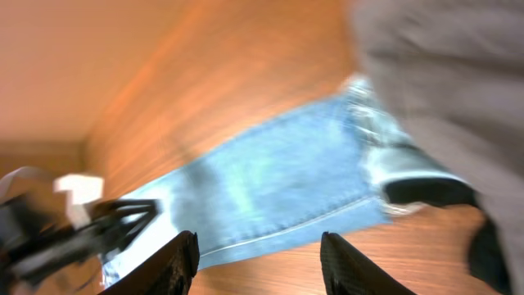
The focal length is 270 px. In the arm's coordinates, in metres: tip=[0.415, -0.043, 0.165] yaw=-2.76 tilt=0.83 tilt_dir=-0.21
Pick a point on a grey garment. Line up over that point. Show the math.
Grey garment: pixel (443, 45)
Going straight down, the gripper lands at: (392, 191)
Error right in the image ≈ 0.036 m
Error up in the image ≈ 0.102 m
Image right, in the arm's axes = (cos(yaw), sin(yaw)) = (cos(-2.76), sin(-2.76)) = (-0.928, -0.372)
Image up, in the arm's axes = (-sin(yaw), cos(yaw)) = (0.372, -0.928)
Move = error right × image right + error up × image up = 0.036 × (-0.928, -0.372) + 0.102 × (0.372, -0.928) = (0.005, -0.108) m
New position = tip + move = (0.415, -0.043) + (0.005, -0.108) = (0.420, -0.151) m
Length of the move = √(0.005² + (-0.108)²) = 0.108 m
Already lined up (within 0.02 m)? 0.108 ≥ 0.02, so no
